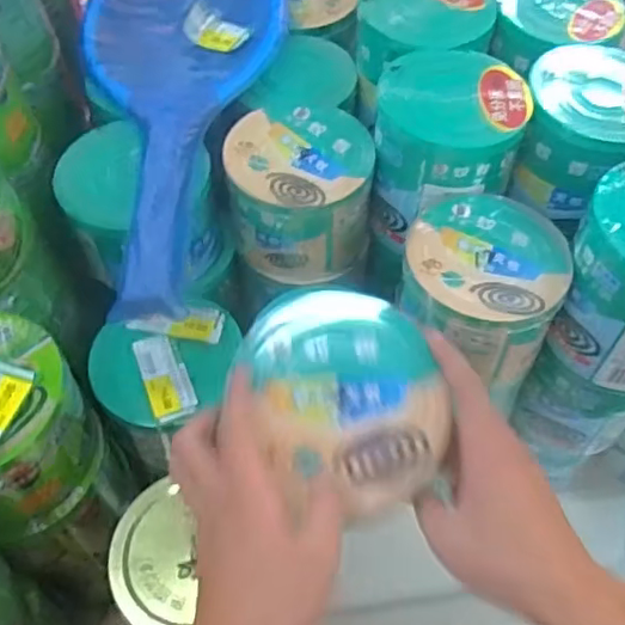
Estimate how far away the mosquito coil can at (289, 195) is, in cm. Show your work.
Edge pixels: (298, 105), (298, 285)
Physical span ~ 17.6 cm
Span in the image = 285 - 105 = 180 px
Focal length ~ 690 px
Distance = focal length * physical span / span in the image = 690 * 17.6 / 180 = 67.5 cm
